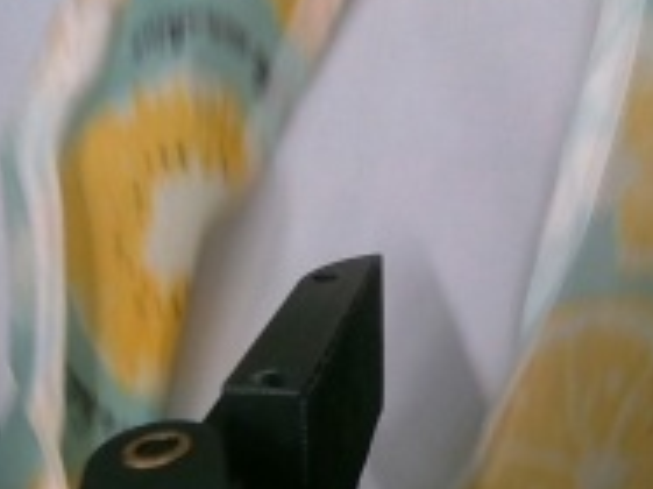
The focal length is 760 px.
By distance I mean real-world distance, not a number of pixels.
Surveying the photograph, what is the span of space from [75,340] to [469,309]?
0.053 m

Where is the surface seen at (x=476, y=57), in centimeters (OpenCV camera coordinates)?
(2.3, -2.9, 11.5)

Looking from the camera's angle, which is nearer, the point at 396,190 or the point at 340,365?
the point at 340,365

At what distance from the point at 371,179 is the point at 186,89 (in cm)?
3.0

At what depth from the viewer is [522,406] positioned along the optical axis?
8.6 cm

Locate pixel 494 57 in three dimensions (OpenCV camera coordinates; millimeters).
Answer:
(26, -29, 114)

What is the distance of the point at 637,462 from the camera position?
7.9cm

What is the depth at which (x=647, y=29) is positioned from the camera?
0.099m

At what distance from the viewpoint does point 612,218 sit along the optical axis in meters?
0.089

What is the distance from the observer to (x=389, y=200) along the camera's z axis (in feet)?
0.354

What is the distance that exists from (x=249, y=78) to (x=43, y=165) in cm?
3.1

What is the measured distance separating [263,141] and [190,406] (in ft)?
0.132

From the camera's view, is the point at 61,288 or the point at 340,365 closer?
the point at 340,365

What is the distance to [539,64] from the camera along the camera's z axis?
0.110 meters

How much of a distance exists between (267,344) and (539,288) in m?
0.034

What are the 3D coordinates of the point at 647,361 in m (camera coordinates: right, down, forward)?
(0.037, 0.014, 0.082)

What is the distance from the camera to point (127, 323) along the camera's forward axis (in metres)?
0.109

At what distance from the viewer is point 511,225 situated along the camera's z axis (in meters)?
0.097

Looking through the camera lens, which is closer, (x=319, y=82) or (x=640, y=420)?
(x=640, y=420)

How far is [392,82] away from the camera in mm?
118

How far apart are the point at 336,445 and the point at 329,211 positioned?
42 millimetres
